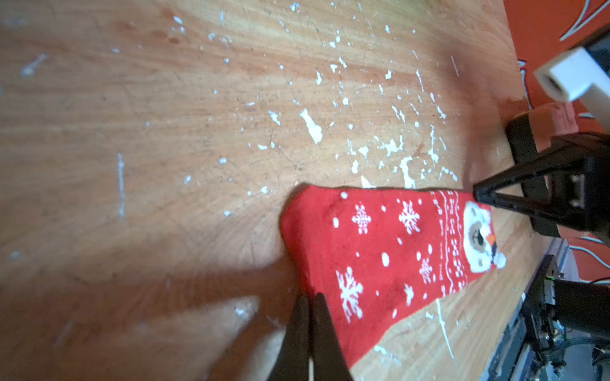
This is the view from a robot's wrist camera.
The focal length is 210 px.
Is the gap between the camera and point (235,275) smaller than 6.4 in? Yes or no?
yes
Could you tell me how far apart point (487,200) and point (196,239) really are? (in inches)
about 10.4 in
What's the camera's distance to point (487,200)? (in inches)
about 8.6 in
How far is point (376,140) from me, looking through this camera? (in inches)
about 6.3 in
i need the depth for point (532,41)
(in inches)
about 19.9 in
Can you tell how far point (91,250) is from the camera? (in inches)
about 2.7 in
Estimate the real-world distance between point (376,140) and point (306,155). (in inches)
about 2.6 in
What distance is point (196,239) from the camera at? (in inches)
about 3.4 in
